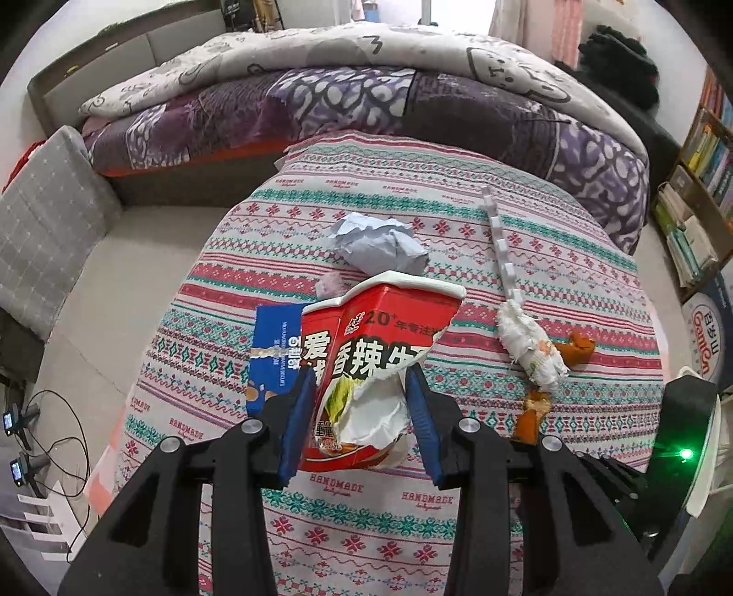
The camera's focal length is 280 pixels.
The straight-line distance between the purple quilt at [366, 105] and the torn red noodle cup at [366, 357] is 45.2 centimetres.
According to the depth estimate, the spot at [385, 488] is 17.9 centimetres from the camera.
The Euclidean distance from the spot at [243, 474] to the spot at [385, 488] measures 16.4 centimetres.
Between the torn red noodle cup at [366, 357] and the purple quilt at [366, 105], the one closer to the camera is the torn red noodle cup.
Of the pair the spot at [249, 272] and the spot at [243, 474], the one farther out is the spot at [249, 272].
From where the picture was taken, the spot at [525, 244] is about 27.2 centimetres away.
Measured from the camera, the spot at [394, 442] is 10.3 centimetres away.
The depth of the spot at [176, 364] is 22.8 centimetres.
